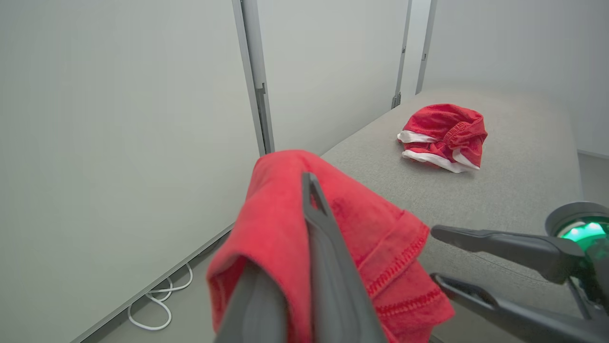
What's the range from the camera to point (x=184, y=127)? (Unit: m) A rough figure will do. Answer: 0.58
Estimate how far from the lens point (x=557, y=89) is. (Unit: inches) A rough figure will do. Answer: 37
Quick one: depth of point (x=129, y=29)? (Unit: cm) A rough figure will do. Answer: 44
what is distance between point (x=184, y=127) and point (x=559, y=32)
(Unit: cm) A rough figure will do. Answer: 143
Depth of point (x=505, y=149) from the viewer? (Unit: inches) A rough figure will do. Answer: 21
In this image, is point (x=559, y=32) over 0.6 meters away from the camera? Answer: yes
